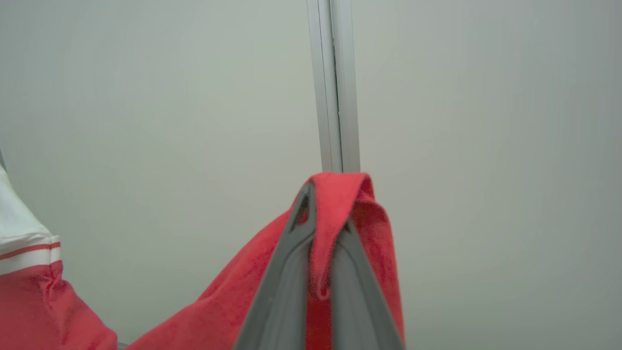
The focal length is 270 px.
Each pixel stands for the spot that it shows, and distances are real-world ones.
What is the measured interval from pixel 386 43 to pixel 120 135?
0.598m

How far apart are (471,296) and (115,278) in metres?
0.863

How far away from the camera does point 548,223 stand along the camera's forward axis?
39.1cm

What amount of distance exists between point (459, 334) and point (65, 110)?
3.285 feet

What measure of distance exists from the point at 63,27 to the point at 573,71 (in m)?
0.994

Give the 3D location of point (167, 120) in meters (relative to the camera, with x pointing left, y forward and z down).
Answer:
(0.300, 0.568, -0.113)

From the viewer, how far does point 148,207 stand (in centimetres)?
63.4

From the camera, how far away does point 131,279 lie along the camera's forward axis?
27.87 inches

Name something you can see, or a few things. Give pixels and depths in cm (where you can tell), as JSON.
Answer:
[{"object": "vertical aluminium post", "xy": [332, 76], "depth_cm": 45.6}, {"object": "garment", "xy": [41, 321]}]

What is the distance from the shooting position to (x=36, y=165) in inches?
28.70

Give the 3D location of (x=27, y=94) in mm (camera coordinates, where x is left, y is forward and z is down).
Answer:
(738, 685, -210)

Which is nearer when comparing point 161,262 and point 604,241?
point 604,241

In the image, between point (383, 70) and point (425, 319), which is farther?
point (425, 319)

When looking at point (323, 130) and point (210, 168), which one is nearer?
point (323, 130)

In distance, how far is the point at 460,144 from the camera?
16.08 inches

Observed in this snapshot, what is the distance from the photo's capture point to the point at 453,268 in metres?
0.453

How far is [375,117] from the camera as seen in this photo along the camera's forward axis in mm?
441

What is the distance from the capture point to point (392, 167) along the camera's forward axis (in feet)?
1.474
